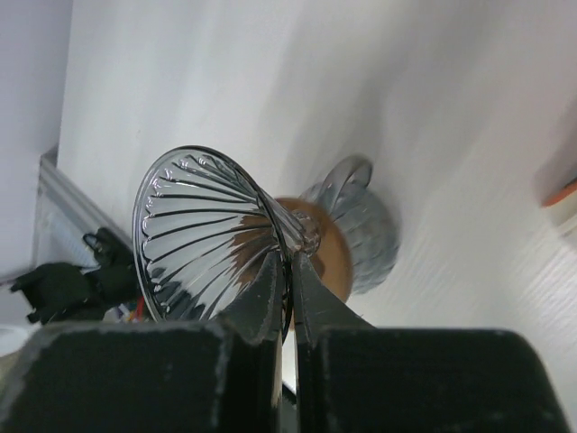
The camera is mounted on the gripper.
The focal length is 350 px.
Question: I want the depth gap: how far behind the point at <236, 226> is the point at <291, 68>?
(1) 14.2 centimetres
(2) 7.3 centimetres
Answer: (1) 14.2 centimetres

Question: I want the depth gap: how far behind the point at <255, 223> is the point at <4, 334>?
(1) 19.2 centimetres
(2) 28.2 centimetres
Answer: (1) 19.2 centimetres

Question: Checking: how far is the point at <461, 140> from my camera right now?
(1) 27.4 centimetres
(2) 18.6 centimetres
Answer: (1) 27.4 centimetres

Question: what depth is the point at <392, 134> at
(1) 47.9 centimetres
(2) 76.1 centimetres
(3) 30.2 centimetres
Answer: (3) 30.2 centimetres

Question: What's the depth of the point at <473, 266> in this frame?
(1) 28.6 centimetres
(2) 14.2 centimetres
(3) 7.1 centimetres
Answer: (1) 28.6 centimetres

